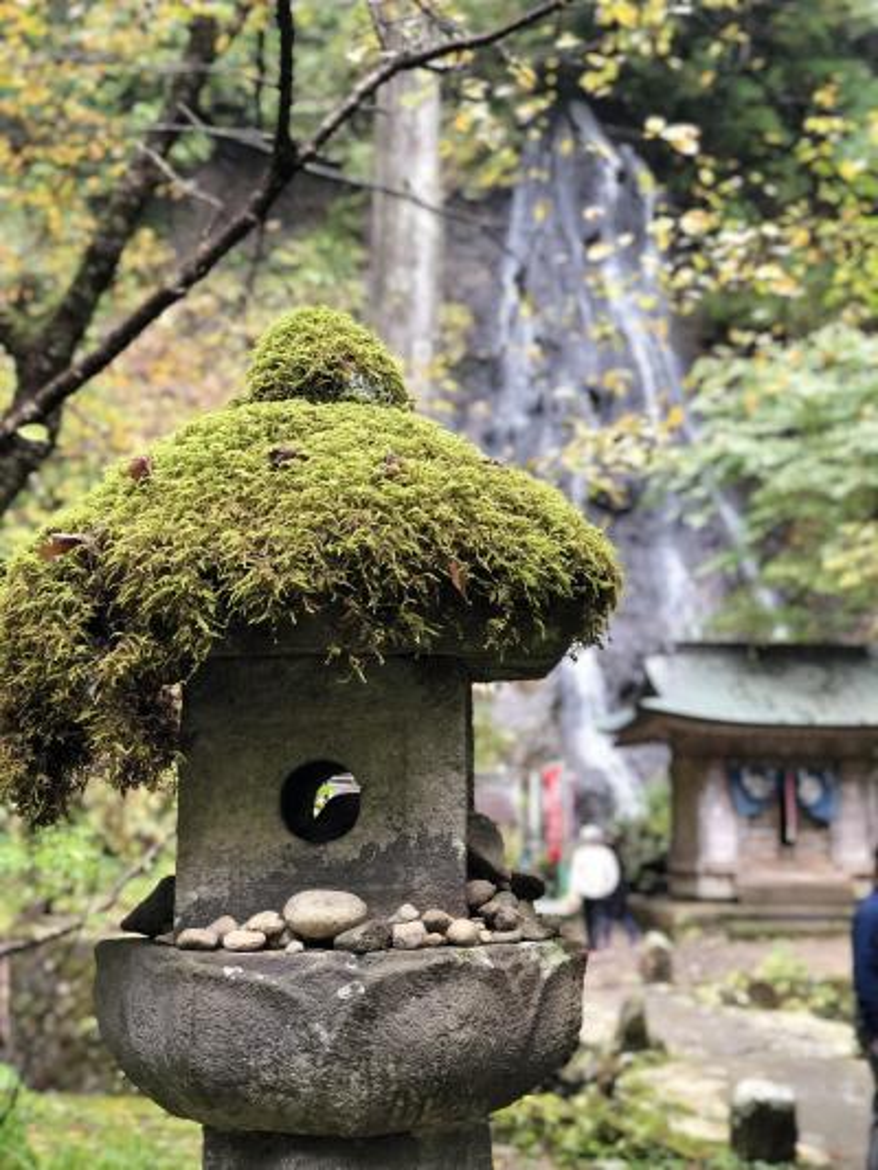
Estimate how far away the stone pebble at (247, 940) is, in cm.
273.6
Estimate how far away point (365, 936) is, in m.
2.695
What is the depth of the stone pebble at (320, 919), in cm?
274.0
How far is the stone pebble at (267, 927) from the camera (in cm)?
277.1
